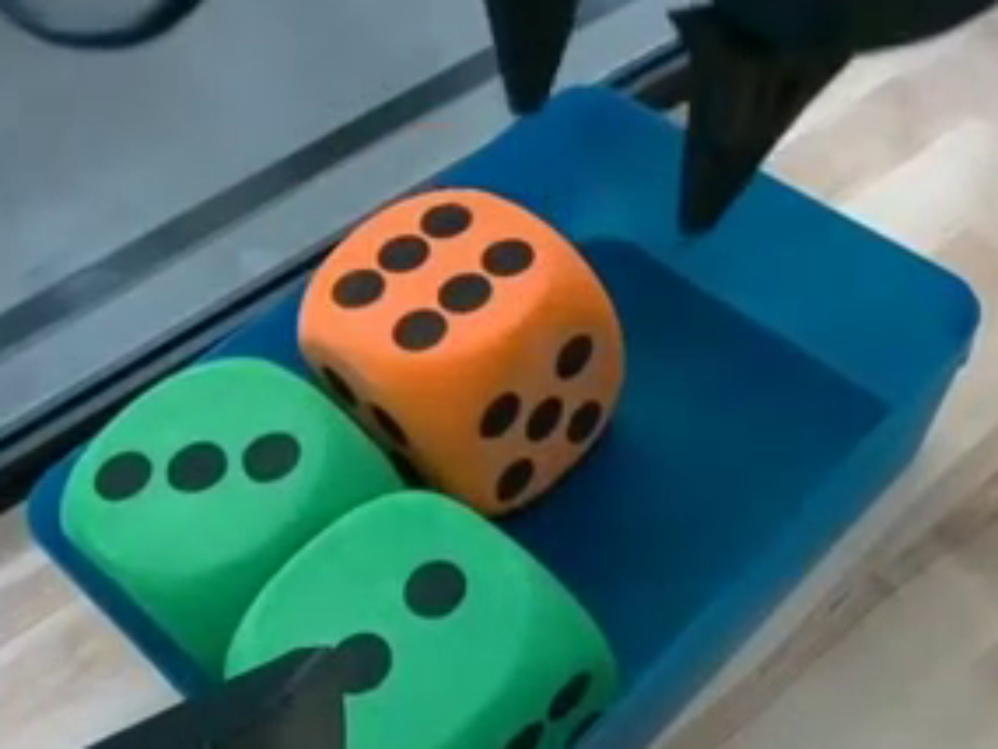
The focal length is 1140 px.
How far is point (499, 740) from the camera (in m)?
0.285
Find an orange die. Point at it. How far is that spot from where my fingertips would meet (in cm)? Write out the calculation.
Where the fingertips would meet: pixel (748, 687), depth ~ 11.0 cm
Orange die: pixel (467, 344), depth ~ 33.7 cm
Ahead = object depth - fingertip depth = 33.7 - 11.0 = 22.7 cm
Right of the fingertips ~ -6.2 cm
Down from the fingertips ~ -6.2 cm
Total distance = sqrt(ahead**2 + right**2 + down**2) = sqrt(22.7**2 + (-6.2)**2 + (-6.2)**2) = 24.3 cm
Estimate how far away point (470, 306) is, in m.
0.345
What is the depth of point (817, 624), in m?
0.374
